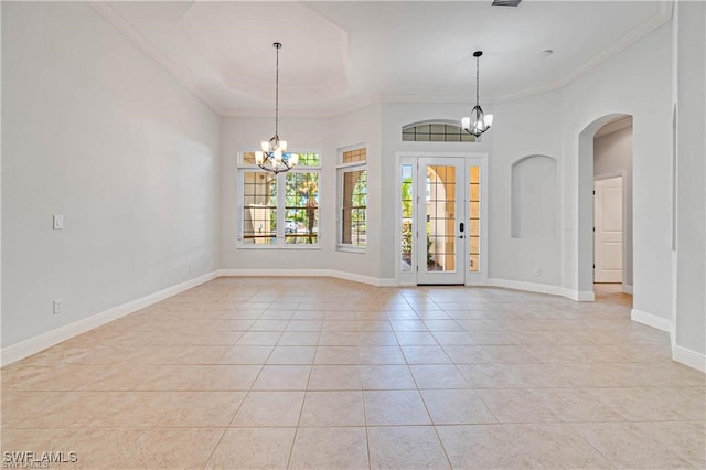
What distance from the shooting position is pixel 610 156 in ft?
20.9

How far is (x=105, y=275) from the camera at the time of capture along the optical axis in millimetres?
3859

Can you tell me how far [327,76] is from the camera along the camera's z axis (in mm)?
5996

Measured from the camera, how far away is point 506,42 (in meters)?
4.45

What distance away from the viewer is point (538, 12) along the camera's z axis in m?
3.81

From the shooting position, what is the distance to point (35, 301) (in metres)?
2.99

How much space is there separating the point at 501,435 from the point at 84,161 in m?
4.32

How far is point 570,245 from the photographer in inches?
212

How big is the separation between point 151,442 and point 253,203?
6052mm

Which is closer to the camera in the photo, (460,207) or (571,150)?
(571,150)

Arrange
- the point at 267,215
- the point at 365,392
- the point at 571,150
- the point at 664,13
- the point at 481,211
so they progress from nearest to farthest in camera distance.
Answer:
1. the point at 365,392
2. the point at 664,13
3. the point at 571,150
4. the point at 481,211
5. the point at 267,215

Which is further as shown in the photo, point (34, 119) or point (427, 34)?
point (427, 34)

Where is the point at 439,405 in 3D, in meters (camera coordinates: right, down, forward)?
(0.54, 1.07, 2.16)

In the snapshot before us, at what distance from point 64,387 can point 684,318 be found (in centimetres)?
472

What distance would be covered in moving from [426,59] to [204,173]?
435 cm

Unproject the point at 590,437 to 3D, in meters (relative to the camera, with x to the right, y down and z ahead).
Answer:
(1.26, 1.08, 1.83)

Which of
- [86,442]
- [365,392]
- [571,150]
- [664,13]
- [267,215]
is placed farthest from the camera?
[267,215]

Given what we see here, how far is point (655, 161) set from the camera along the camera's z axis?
3910 millimetres

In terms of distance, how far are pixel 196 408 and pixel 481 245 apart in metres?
5.46

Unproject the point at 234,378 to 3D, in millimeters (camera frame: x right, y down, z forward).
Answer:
(-867, 1052, 2523)

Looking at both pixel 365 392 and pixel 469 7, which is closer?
pixel 365 392

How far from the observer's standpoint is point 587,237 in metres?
5.25

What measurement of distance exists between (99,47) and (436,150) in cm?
507
